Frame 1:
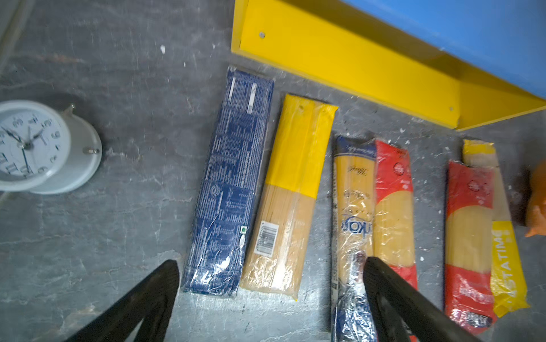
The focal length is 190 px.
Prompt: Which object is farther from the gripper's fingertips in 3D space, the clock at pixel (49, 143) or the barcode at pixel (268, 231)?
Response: clock

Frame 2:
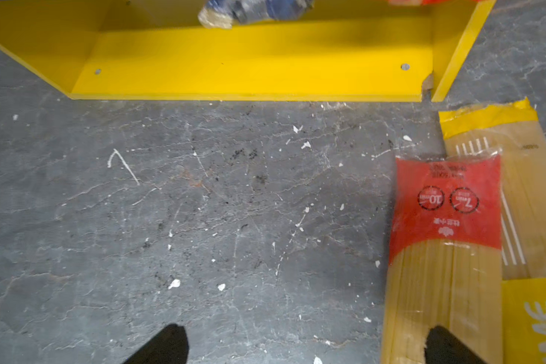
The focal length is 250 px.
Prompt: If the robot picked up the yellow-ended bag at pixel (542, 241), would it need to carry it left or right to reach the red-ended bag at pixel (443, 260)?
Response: left

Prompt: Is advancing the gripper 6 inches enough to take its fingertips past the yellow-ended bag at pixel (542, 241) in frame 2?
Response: yep

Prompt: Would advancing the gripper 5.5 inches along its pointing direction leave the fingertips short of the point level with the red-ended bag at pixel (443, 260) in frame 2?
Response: nope

